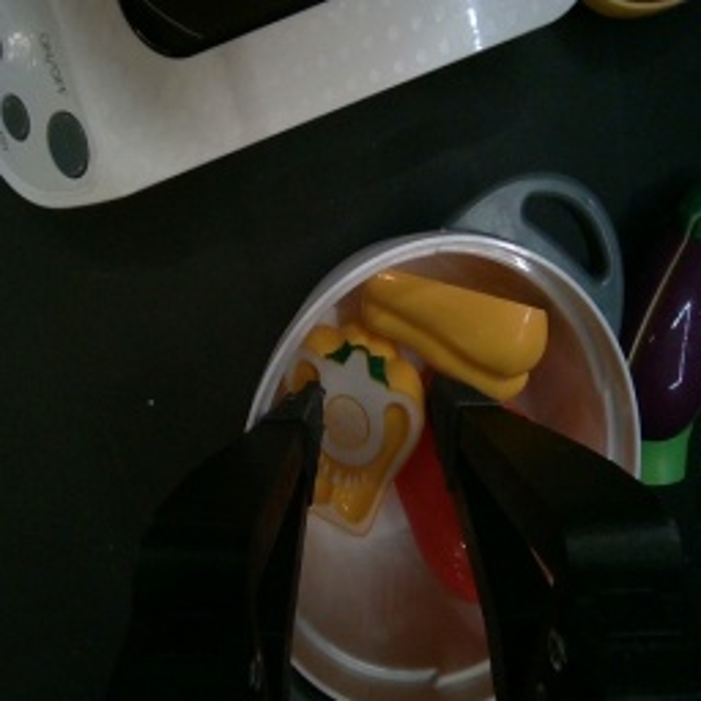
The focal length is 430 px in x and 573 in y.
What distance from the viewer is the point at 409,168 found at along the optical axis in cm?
15.7

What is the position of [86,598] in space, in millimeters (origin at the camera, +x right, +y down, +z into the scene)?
(-107, 76, 172)

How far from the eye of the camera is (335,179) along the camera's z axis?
0.508 feet

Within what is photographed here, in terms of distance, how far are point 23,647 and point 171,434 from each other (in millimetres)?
92

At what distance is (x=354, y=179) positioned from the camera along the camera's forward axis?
156mm

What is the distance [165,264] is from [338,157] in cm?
6.8

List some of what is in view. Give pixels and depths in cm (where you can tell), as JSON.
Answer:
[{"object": "white bowl", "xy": [368, 625]}, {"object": "grey cup", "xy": [546, 223]}, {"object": "purple eggplant", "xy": [677, 324], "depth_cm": 15.6}, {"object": "green stem", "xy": [376, 368]}]

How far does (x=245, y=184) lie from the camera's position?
0.151m

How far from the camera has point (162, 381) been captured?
0.160m

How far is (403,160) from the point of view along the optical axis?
0.156 metres

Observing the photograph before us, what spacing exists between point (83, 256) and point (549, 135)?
0.172 m

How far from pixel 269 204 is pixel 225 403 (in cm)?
5.9

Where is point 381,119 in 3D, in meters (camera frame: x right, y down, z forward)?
(0.010, -0.061, 0.153)

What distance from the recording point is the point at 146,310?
155 millimetres

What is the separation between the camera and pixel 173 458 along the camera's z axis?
16.6 cm
